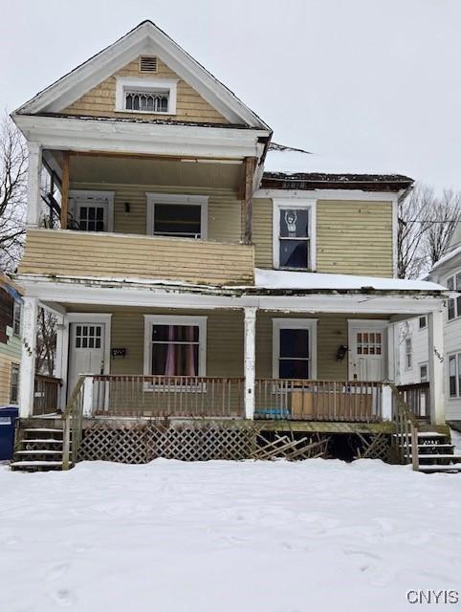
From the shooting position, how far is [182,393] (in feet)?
49.3

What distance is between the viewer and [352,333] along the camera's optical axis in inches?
667

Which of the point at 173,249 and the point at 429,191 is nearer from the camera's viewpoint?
the point at 173,249

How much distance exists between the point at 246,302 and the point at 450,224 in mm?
30163

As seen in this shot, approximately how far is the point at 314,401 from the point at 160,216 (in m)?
6.11

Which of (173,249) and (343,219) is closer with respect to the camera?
(173,249)

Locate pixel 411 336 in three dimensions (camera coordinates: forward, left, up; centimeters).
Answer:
(3148, -867, -144)

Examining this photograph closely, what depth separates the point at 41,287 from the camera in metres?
13.4

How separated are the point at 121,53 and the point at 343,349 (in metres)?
8.79

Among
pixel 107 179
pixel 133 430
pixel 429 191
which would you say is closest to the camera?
pixel 133 430

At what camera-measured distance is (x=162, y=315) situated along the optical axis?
16594 millimetres

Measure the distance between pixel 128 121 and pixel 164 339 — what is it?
5518mm

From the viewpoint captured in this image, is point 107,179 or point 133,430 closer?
point 133,430

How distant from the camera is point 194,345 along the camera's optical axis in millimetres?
16656

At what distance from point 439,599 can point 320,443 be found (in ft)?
30.1

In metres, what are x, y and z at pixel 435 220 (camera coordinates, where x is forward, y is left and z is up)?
(41.91, -13.06, 5.45)

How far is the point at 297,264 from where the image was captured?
16734mm

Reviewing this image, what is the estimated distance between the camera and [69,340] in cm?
1658

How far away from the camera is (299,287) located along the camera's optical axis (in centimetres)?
1409

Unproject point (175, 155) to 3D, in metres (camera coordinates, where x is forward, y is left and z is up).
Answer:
(14.19, 1.19, 3.25)

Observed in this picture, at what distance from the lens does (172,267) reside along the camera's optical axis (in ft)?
46.0

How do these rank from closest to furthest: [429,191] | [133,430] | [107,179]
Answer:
[133,430], [107,179], [429,191]

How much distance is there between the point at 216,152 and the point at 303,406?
5789 millimetres
